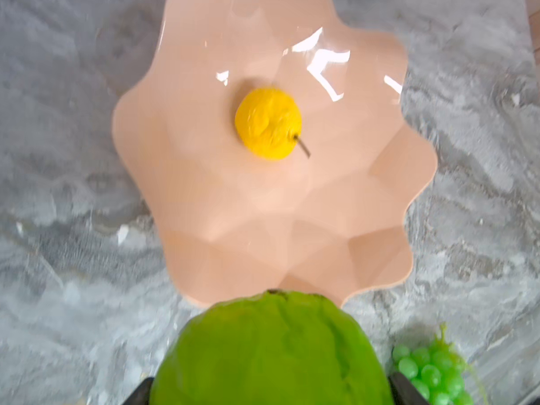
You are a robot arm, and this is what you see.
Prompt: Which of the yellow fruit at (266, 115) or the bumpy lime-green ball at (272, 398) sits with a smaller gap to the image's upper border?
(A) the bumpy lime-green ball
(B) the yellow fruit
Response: B

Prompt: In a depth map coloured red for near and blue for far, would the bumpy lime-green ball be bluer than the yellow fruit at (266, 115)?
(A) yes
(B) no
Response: B

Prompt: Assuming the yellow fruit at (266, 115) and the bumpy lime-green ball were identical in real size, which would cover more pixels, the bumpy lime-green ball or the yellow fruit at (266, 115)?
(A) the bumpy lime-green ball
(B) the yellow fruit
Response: A

